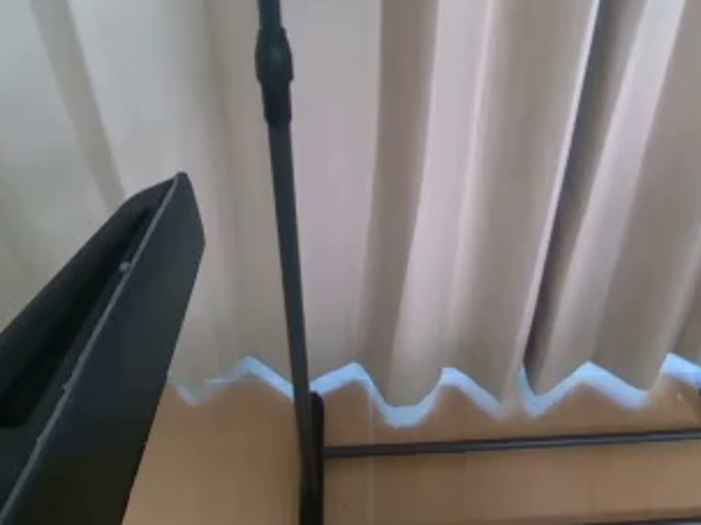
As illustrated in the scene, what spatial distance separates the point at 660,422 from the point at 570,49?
2.659ft

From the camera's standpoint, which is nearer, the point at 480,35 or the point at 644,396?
the point at 480,35

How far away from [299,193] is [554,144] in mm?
369

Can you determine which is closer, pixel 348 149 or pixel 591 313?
pixel 348 149

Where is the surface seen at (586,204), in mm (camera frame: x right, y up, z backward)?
(342, 85, -1070)

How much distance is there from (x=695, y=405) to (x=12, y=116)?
1.255 meters

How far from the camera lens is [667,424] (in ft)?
4.536

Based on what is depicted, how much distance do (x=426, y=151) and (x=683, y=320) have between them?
26.98 inches

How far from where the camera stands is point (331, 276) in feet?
4.125

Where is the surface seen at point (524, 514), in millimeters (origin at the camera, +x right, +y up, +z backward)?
(294, -424, -1276)

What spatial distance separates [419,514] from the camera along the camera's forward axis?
1.288m

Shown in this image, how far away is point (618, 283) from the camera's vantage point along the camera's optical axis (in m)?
1.273

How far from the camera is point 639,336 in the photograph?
4.338 feet

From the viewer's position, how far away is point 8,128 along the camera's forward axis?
1.070 m

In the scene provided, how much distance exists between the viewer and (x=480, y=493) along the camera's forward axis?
4.281 feet

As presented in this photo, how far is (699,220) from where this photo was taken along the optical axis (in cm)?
109.6

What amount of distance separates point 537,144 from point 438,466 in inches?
24.71

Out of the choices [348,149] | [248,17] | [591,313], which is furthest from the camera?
[591,313]

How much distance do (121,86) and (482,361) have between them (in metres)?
0.774

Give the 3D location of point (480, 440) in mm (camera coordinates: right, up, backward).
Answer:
(236, -319, -1368)

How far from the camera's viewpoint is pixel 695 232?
1.116 metres

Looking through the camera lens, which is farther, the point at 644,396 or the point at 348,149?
the point at 644,396

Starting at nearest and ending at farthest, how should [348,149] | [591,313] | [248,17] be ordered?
1. [248,17]
2. [348,149]
3. [591,313]
